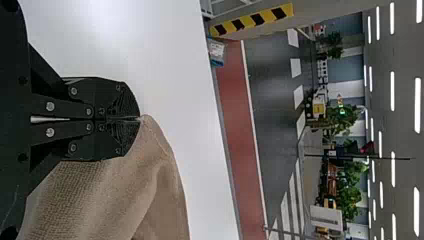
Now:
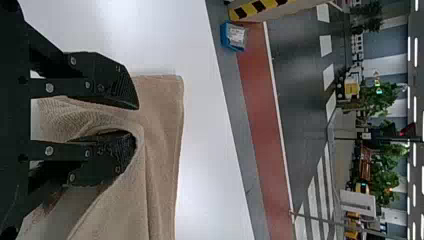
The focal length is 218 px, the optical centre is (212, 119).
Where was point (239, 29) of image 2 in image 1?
[219, 44]
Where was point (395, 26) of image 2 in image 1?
[353, 55]
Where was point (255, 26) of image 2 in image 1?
[233, 43]
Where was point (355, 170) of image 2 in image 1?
[323, 186]
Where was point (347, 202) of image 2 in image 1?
[316, 217]
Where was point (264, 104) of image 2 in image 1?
[241, 119]
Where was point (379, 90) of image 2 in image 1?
[342, 111]
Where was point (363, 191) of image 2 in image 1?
[331, 206]
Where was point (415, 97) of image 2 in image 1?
[372, 118]
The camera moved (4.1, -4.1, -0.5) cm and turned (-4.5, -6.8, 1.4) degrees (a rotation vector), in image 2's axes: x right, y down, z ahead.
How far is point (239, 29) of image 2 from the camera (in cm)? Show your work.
Same point in image 1: (219, 44)
Lens distortion: small
With the camera's turn undone = (219, 44) rotated by (4.5, 6.8, -1.4) degrees = (244, 23)
Disparity in y = 23 - 29 = -6 px, too small to triangulate
Estimated depth: about 197.1 cm
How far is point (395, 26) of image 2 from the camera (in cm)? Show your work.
Same point in image 1: (353, 55)
Lens distortion: small
With the camera's turn undone = (353, 55) rotated by (4.5, 6.8, -1.4) degrees = (396, 25)
Disparity in x = 396 - 395 = 1 px, too small to triangulate
Estimated depth: about 1117.9 cm
